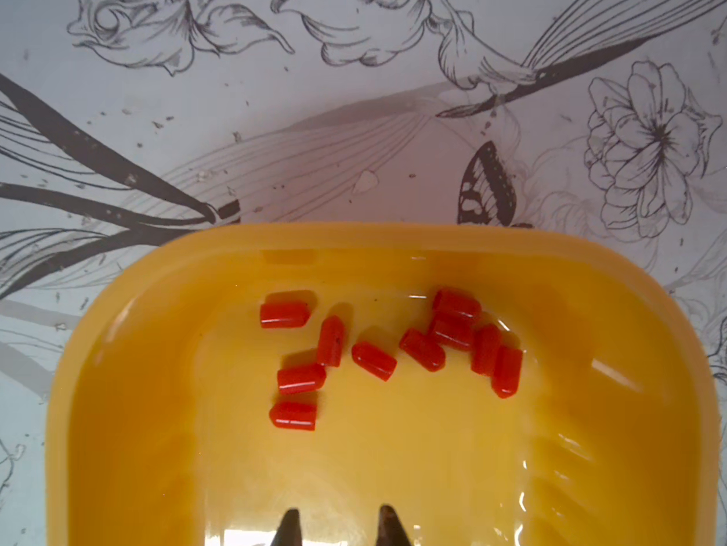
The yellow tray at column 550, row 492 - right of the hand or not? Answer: yes
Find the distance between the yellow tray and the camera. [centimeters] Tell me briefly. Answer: Maybe 15 centimetres.
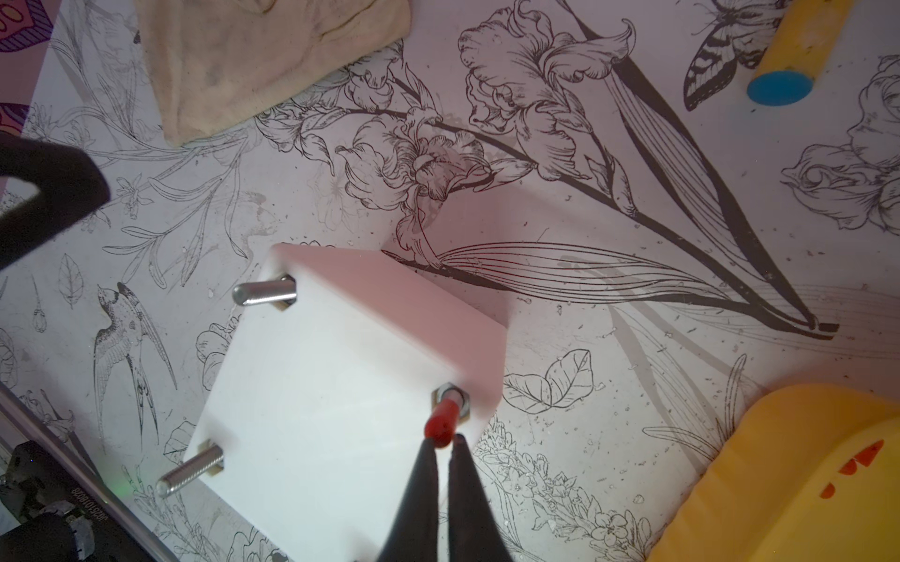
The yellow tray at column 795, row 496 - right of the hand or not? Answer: yes
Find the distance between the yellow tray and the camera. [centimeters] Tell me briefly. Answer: Maybe 13 centimetres.
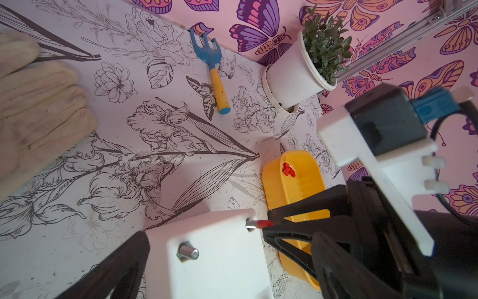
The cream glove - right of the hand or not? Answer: no
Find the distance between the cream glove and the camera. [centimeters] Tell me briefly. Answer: Maybe 19 centimetres.
